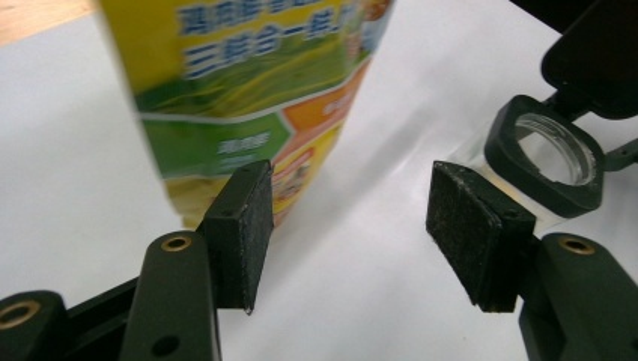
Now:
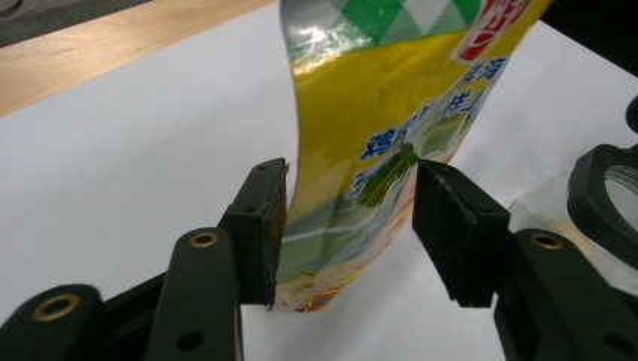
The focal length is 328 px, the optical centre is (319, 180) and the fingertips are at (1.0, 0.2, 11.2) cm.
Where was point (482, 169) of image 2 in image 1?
[425, 126]
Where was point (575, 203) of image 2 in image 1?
[490, 147]
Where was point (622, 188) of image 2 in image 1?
[532, 133]
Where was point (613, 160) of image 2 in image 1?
[526, 108]
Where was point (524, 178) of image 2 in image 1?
[460, 134]
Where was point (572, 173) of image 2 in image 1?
[493, 124]
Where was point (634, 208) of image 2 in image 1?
[541, 149]
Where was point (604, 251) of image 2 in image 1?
[519, 192]
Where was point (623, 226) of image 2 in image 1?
[524, 162]
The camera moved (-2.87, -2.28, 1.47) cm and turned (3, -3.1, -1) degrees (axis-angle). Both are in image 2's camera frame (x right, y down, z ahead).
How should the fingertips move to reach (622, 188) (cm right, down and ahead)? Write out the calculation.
Same point in image 1: (532, 133)
Lens distortion: small
Without the rotation = (532, 133) rotated by (-3, 3.1, 1) degrees = (557, 153)
Disparity in x = 557 - 622 = -65 px
Pixels from centre = 557 - 319 = 238 px
Depth = (focal length * move right - pixels from centre * move ahead) / disparity = (328 * (-2.87) - 238 * 1.47) / (-65) = (-941.36 - 349.86) / (-65) = -1291.22 / (-65) = 19.9 cm
Right of the camera: about 18.6 cm
Down from the camera: about 0.5 cm
From the fingertips = (right, down, depth) - fingertips = (18.6, 0.5, 19.9) - (1.0, 0.2, 11.2) = (17.6, 0.3, 8.7) cm
Between the fingers? no
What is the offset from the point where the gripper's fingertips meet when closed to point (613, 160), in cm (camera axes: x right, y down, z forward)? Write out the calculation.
Same point in image 1: (526, 108)
Lens distortion: small
Without the rotation = (526, 108) rotated by (-3, 3.1, 1) degrees = (551, 127)
Disparity in x = 551 - 613 = -62 px
Pixels from centre = 551 - 319 = 232 px
Depth = (focal length * move right - pixels from centre * move ahead) / disparity = (328 * (-2.87) - 232 * 1.47) / (-62) = (-941.36 - 341.04) / (-62) = -1282.4 / (-62) = 20.7 cm
Right of the camera: about 18.8 cm
Down from the camera: about -1.3 cm
From the fingertips = (right, down, depth) - fingertips = (18.8, -1.3, 20.7) - (1.0, 0.2, 11.2) = (17.8, -1.5, 9.5) cm
Between the fingers? no
